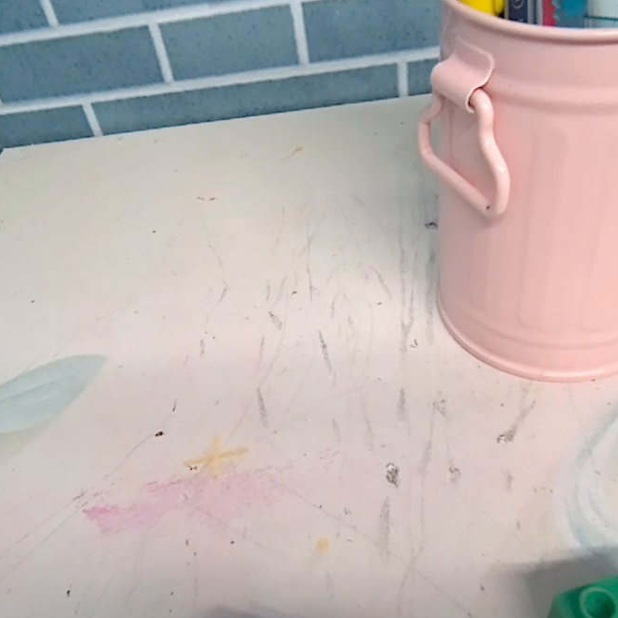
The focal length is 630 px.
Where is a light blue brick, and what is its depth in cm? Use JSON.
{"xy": [228, 43], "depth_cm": 41.3}
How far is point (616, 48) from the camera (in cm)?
15.5
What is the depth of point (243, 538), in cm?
21.4
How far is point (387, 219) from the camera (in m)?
0.315
